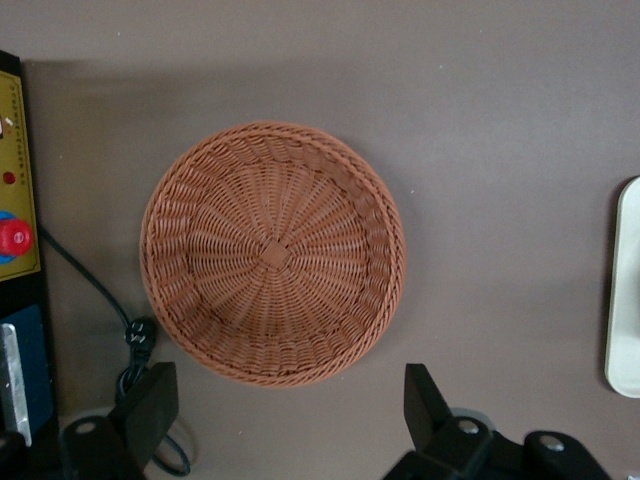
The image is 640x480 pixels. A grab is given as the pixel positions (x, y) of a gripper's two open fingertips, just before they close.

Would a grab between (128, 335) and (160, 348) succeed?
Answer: Yes

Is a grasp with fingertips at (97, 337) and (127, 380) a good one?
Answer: No

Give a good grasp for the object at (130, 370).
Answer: [[126, 353], [157, 364]]

